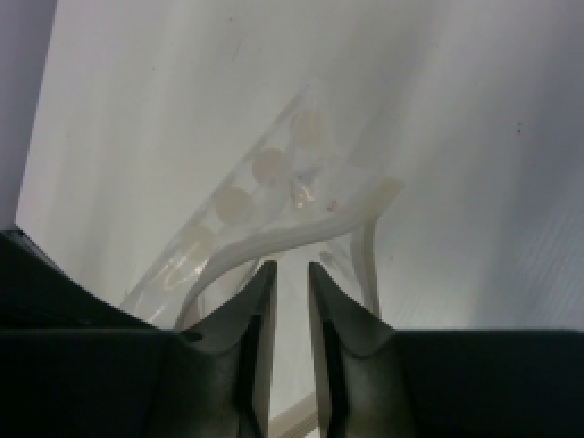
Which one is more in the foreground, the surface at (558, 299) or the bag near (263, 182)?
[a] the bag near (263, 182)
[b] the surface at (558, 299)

b

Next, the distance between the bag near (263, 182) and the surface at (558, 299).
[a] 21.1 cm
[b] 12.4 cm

a

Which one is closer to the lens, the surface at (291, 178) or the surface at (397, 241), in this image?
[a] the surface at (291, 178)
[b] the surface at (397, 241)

b

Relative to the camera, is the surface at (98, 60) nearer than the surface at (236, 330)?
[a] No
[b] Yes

a

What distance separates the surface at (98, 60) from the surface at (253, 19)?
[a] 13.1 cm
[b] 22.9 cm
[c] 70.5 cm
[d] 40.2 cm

b

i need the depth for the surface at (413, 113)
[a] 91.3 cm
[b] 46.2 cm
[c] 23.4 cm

c

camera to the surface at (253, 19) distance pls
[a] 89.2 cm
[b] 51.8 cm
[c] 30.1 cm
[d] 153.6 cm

c

